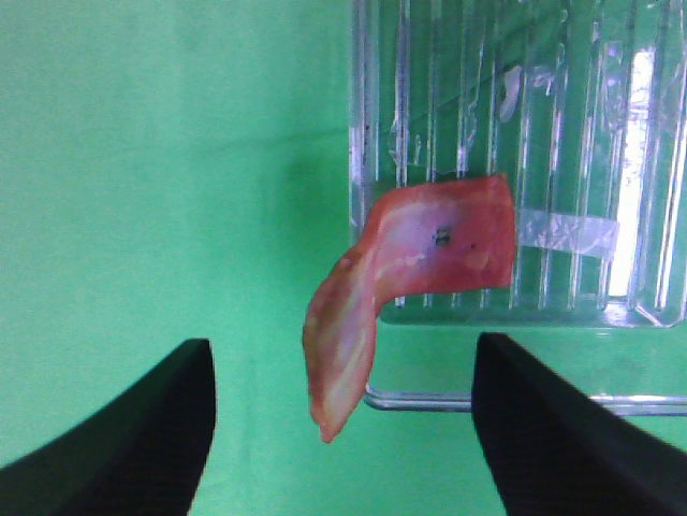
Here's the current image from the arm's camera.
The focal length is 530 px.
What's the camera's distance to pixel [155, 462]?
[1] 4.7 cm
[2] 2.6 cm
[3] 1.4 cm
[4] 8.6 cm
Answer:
4
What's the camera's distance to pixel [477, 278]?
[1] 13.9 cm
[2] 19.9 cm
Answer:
2
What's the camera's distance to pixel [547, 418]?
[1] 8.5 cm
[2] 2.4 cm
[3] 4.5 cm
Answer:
1
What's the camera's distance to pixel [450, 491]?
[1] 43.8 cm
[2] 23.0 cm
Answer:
2
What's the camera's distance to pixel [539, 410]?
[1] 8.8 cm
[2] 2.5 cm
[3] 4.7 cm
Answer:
1
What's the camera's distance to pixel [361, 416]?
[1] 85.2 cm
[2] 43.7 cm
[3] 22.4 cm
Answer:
3
